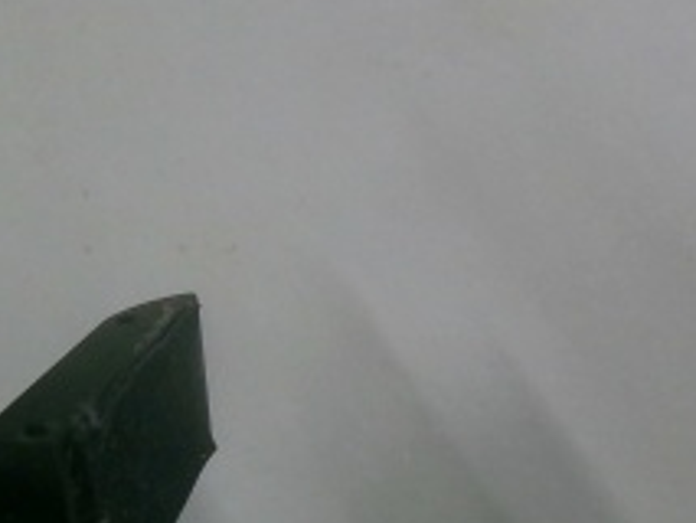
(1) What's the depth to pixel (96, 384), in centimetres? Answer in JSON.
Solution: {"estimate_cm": 7.7}
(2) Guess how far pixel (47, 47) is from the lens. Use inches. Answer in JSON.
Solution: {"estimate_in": 7.1}
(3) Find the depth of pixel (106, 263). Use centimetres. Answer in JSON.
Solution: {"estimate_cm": 15.3}
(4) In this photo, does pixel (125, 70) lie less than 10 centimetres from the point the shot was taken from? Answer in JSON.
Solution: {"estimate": false}
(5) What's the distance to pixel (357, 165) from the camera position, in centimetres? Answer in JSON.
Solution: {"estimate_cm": 16.4}
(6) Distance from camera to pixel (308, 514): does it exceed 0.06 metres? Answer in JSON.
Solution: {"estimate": true}
